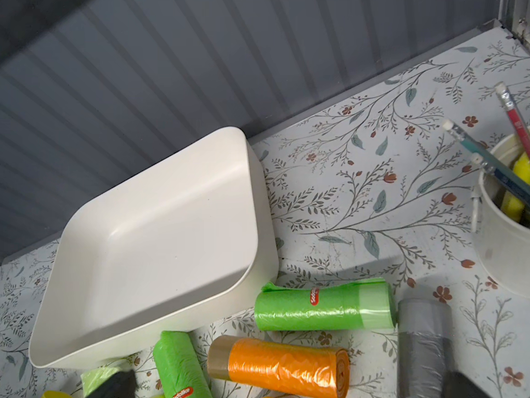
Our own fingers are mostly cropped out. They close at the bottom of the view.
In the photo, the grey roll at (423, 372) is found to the right of the gripper.
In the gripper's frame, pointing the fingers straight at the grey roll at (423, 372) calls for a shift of 10.7 centimeters to the right and 13.5 centimeters down.
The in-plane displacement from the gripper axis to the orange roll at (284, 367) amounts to 0.8 centimeters to the left and 16.9 centimeters down.
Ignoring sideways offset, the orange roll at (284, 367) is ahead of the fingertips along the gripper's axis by 14.2 centimeters.
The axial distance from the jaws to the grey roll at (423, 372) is 11.1 centimeters.
